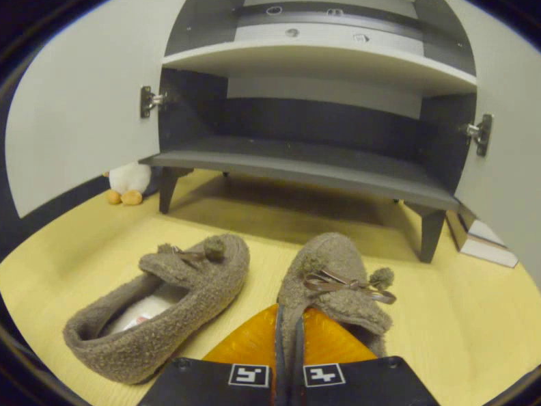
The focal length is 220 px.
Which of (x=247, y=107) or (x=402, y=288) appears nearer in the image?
(x=402, y=288)

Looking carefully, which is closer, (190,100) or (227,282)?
(227,282)

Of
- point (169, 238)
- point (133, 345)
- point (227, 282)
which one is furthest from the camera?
point (169, 238)

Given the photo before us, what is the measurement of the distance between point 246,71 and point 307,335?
0.50 meters

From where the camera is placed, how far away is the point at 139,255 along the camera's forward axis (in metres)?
0.26

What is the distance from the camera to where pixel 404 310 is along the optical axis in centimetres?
18.5

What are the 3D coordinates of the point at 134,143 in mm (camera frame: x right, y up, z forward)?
(-197, 101, 262)

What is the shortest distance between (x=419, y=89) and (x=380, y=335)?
0.44m

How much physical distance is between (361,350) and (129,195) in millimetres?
476

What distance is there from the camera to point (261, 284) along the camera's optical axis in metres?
0.23

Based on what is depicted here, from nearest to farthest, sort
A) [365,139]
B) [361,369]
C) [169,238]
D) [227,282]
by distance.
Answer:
[361,369] < [227,282] < [169,238] < [365,139]

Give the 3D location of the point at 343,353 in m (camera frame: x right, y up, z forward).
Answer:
(0.032, -0.076, 0.072)

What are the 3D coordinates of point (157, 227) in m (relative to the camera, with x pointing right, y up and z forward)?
(-0.186, -0.042, 0.324)

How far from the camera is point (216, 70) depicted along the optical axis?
1.190 ft

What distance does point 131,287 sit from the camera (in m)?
0.14

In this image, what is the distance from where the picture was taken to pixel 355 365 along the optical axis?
56mm

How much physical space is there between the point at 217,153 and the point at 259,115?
0.785 ft

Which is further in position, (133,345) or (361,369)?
(133,345)

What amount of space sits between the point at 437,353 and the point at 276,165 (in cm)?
31.0

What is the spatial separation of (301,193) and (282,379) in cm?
43.0

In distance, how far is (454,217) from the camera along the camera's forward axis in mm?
348

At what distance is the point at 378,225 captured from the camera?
0.36 meters

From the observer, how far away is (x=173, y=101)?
1.042 ft
